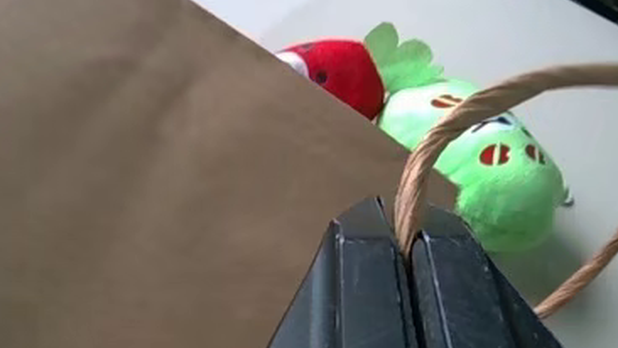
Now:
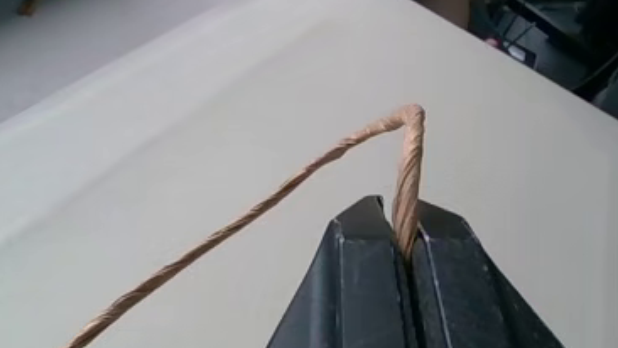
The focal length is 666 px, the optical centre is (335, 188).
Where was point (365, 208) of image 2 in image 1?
on the gripper
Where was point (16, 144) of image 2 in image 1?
hidden
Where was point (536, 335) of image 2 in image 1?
on the gripper
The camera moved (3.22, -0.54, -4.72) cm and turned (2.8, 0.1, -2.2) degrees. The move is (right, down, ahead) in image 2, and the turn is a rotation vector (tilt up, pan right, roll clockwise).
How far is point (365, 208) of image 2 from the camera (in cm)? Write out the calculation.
In image 1: it moves with the camera, so can't triangulate
Estimated depth: about 8.6 cm
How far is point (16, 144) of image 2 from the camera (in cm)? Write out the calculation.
In image 1: hidden, so can't triangulate
Estimated depth: about 32.4 cm
